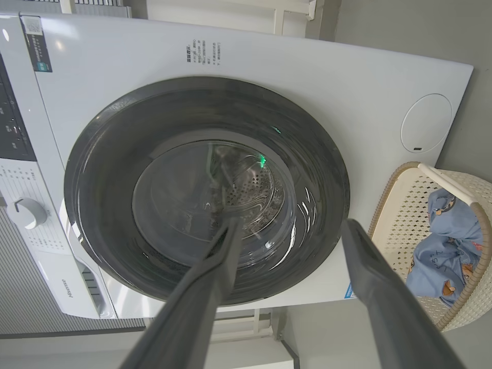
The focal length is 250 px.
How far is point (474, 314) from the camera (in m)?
0.357
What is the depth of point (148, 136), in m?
0.349
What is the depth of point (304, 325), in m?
1.288
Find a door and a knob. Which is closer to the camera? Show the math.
Door: at (105, 154), depth ≈ 34.3 cm
Knob: at (25, 212), depth ≈ 38.0 cm
Compare the depths: 34.3 < 38.0
Closer to the camera: door
